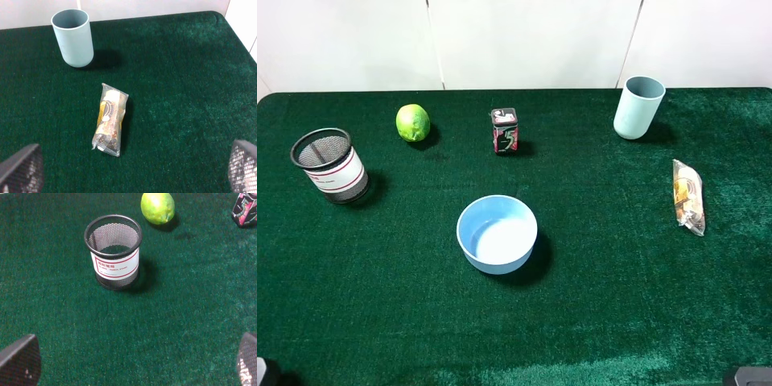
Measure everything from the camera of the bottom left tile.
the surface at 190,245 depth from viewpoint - 42.7 cm.
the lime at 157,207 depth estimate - 42.2 cm.
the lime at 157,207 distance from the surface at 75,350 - 32.2 cm.
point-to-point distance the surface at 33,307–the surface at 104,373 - 17.7 cm.
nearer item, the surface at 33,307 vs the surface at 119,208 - The surface at 33,307.
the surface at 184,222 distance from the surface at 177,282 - 16.9 cm.
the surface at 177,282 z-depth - 38.0 cm.
